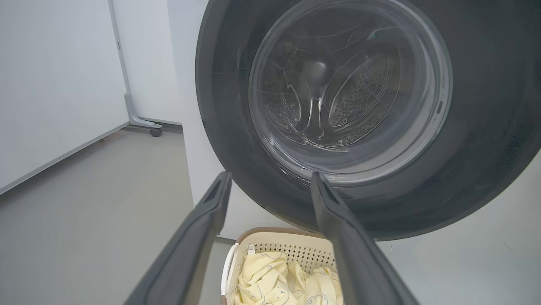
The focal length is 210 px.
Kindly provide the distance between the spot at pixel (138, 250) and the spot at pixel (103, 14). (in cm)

about 98.9 cm

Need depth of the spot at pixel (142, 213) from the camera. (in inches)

about 26.7 in

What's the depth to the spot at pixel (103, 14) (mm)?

about 880 mm

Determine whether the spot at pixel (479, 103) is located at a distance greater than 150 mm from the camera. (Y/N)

Y

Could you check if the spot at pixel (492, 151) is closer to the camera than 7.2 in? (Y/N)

N

